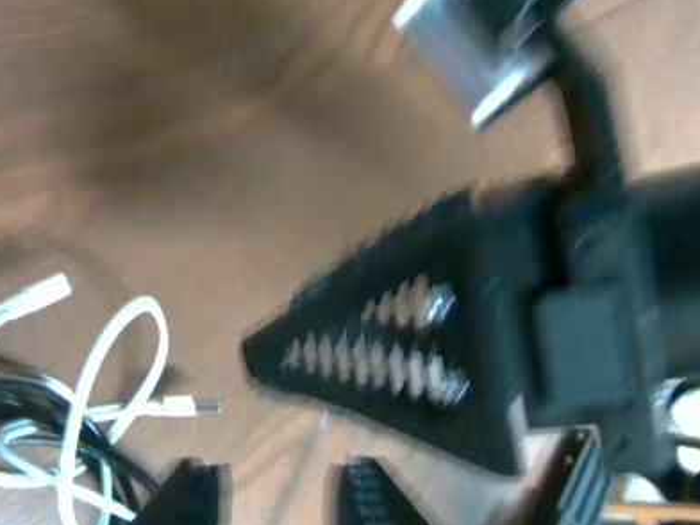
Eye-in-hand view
Query: If I'm looking through this camera, how far away is point (61, 156)?
Result: I'd estimate 27.3 centimetres.
Query: Which is the far one, point (190, 504) or point (497, 488)?
Result: Point (497, 488), I'd say.
Query: Of the two, point (261, 250) and point (636, 195), which one is farther back?
Result: It's point (261, 250).
